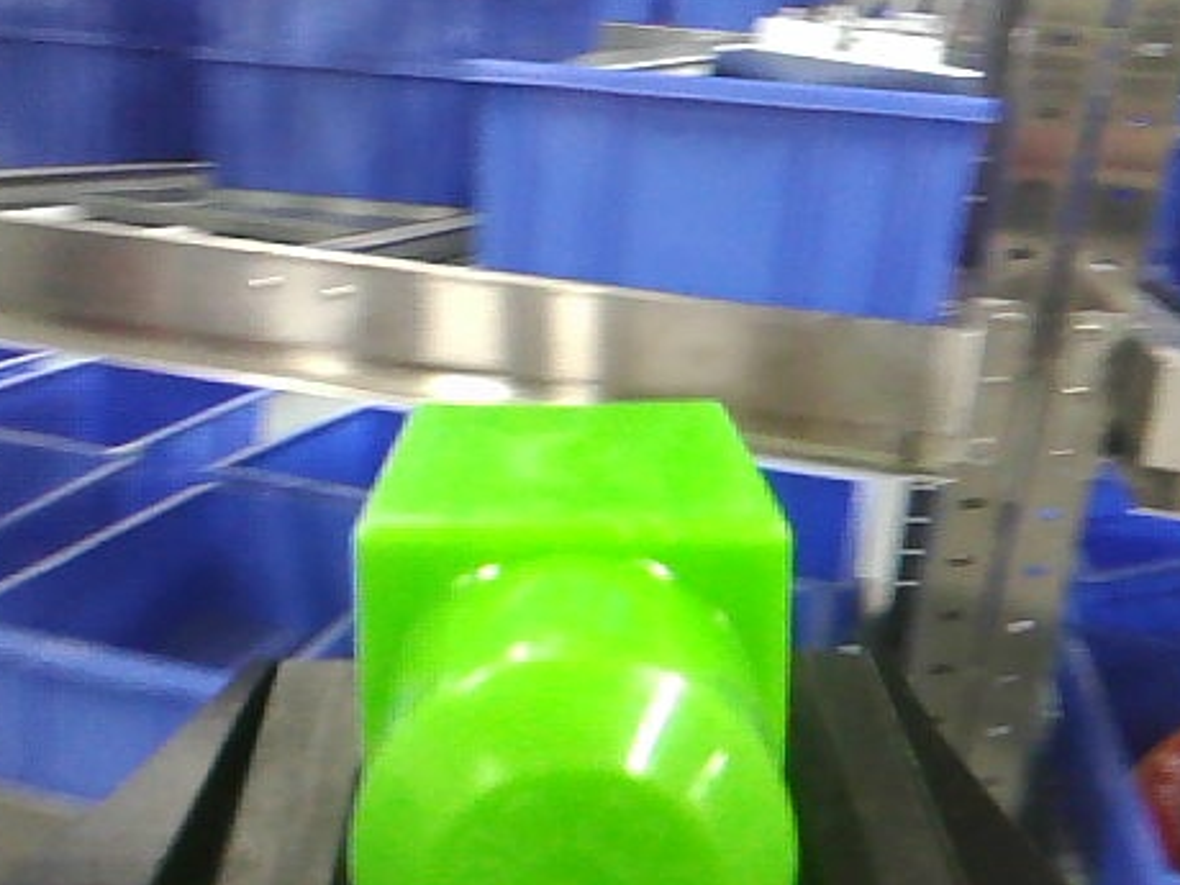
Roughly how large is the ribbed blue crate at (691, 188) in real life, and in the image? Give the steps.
Actual size ≈ 33.0 cm
Opposite edges: (480, 172), (966, 211)
Size in the image = √((966 - 480)² + (211 - 172)²) = 488 px
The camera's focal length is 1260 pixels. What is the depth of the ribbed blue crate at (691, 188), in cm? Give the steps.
Distance from the camera = focal length × actual size / size in the image = 1260 × 33.0 / 488 = 85.2 cm
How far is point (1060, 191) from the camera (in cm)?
90.2
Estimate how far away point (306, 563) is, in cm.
156.2
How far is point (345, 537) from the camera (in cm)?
153.4
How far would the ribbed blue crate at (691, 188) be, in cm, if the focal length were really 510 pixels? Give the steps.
Distance from the camera = focal length × actual size / size in the image = 510 × 33.0 / 488 = 34.5 cm
